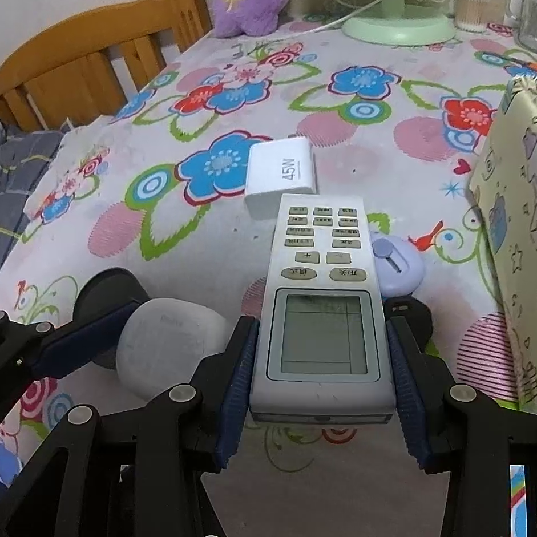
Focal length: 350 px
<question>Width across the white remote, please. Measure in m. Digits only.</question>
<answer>0.042</answer>
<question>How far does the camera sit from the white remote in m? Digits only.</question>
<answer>0.103</answer>
